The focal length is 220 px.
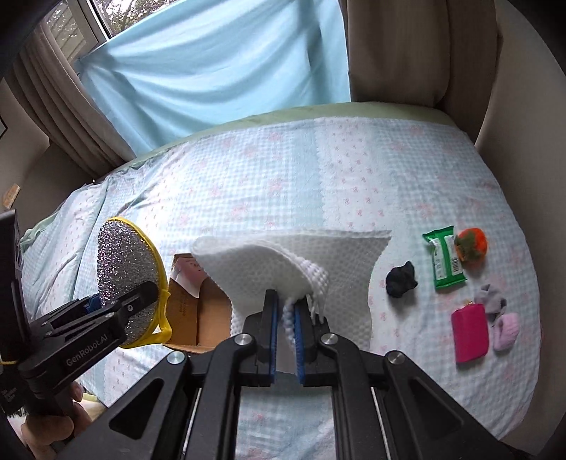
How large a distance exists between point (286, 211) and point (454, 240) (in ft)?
1.169

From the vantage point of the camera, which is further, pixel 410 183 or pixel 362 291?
pixel 410 183

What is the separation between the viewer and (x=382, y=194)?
0.427 meters

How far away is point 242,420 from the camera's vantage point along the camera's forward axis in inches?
11.30

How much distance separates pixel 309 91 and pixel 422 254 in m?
0.817

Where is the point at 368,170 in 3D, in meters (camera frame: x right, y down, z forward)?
(0.197, -0.163, 0.462)

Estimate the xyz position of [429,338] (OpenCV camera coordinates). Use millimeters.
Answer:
(251, 169, 281)

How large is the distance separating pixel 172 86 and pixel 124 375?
1.119 m

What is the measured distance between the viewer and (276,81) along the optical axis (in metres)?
0.744

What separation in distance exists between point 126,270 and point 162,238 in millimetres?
432

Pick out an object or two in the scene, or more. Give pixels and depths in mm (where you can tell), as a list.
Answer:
- lilac sock [506, 331]
- orange-and-green soft toy [472, 244]
- grey sock [492, 301]
- green wipes packet [446, 262]: 305 mm
- white dimpled cloth [329, 258]: 121 mm
- pink pouch [471, 334]

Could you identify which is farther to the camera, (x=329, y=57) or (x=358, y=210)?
(x=329, y=57)

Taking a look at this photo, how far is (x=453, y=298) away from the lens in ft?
0.971

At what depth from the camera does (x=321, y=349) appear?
0.074 metres

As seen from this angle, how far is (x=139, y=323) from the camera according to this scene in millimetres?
151

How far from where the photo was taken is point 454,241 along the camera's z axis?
309mm

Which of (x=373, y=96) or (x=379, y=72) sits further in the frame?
(x=373, y=96)

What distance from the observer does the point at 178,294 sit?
1.174 feet
